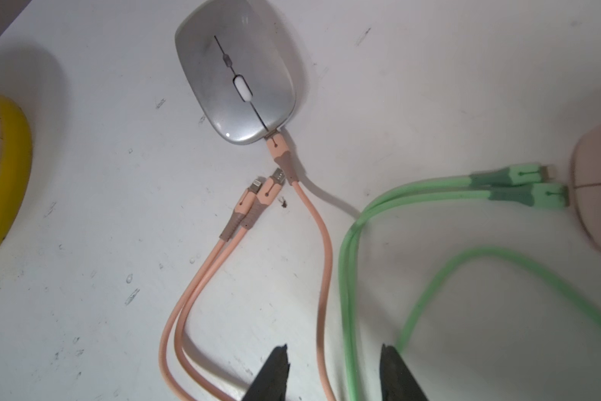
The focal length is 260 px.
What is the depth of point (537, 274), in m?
0.120
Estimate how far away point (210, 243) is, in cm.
15.6
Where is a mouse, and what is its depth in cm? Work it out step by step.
Position in the image: (237, 74)
Endpoints: (192, 89), (277, 48)
Span in pixels = √((277 - 192)² + (89 - 48)²) = 94 px
Physical span ≈ 5.6 cm
Distance = focal length · physical span / span in pixels = 260 · 5.6 / 94 = 15.5 cm
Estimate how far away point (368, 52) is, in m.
0.160
